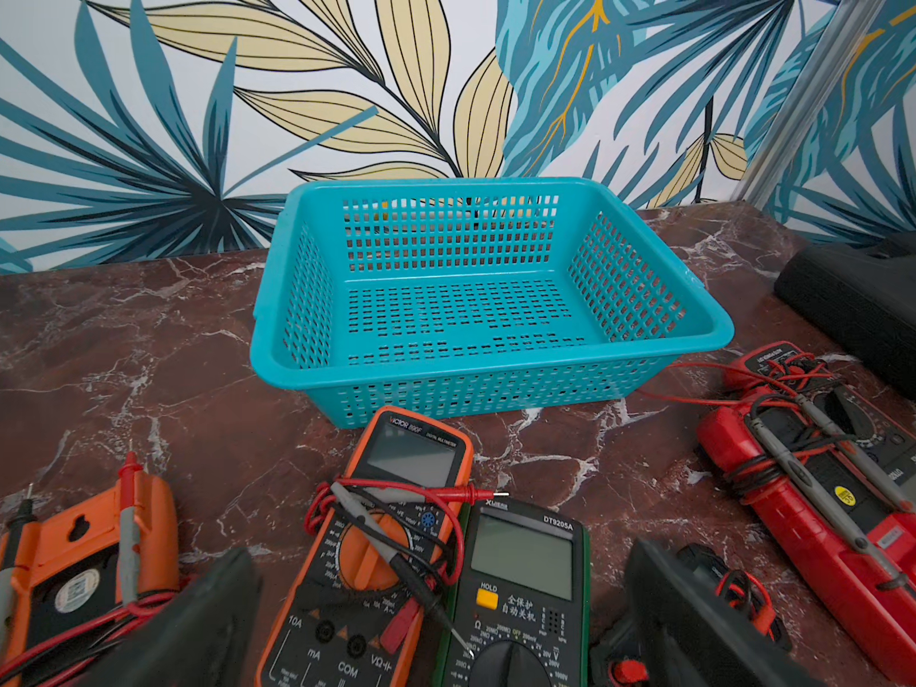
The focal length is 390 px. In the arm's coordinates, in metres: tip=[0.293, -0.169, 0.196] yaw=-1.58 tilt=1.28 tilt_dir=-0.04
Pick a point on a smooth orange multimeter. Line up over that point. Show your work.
Smooth orange multimeter: at (346, 597)
Going straight down, the gripper lands at: (411, 684)
Gap right in the image ≈ -0.039 m
Gap up in the image ≈ 0.030 m
Image right, in the arm's axes = (cos(yaw), sin(yaw)) = (cos(-1.58), sin(-1.58)) = (-0.009, -1.000)
Image up, in the arm's axes = (-sin(yaw), cos(yaw)) = (1.000, -0.009)
Move = gap right × image right + gap up × image up = -0.039 × (-0.009, -1.000) + 0.030 × (1.000, -0.009) = (0.030, 0.039) m
Goal = tip + move = (0.293, -0.169) + (0.030, 0.039) = (0.323, -0.130) m
Length of the move = √(0.030² + 0.039²) = 0.049 m
Lined up before the move (within 0.02 m)? 0.049 ≥ 0.02, so no
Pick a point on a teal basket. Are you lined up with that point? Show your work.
Teal basket: at (457, 296)
Going straight down, the gripper lands at: (411, 684)
Gap right in the image ≈ 0.036 m
Gap up in the image ≈ 0.332 m
Image right, in the arm's axes = (cos(yaw), sin(yaw)) = (cos(-1.58), sin(-1.58)) = (-0.009, -1.000)
Image up, in the arm's axes = (-sin(yaw), cos(yaw)) = (1.000, -0.009)
Move = gap right × image right + gap up × image up = 0.036 × (-0.009, -1.000) + 0.332 × (1.000, -0.009) = (0.332, -0.039) m
Goal = tip + move = (0.293, -0.169) + (0.332, -0.039) = (0.625, -0.208) m
Length of the move = √(0.332² + (-0.039)²) = 0.334 m
Lined up (within 0.02 m)? 0.334 ≥ 0.02, so no
